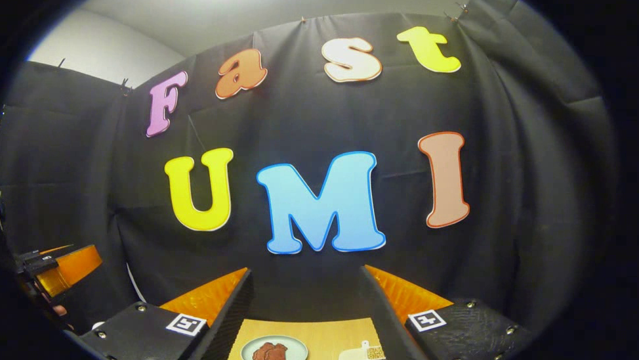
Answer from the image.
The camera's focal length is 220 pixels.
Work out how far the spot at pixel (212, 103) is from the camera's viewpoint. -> 0.646 metres
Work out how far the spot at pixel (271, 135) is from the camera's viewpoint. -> 0.609 metres
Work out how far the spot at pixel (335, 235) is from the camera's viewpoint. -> 0.565 metres
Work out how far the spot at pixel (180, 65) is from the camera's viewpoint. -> 0.675 metres
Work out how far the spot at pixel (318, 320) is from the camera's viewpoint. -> 0.568 metres
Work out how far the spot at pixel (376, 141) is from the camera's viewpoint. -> 0.567 metres
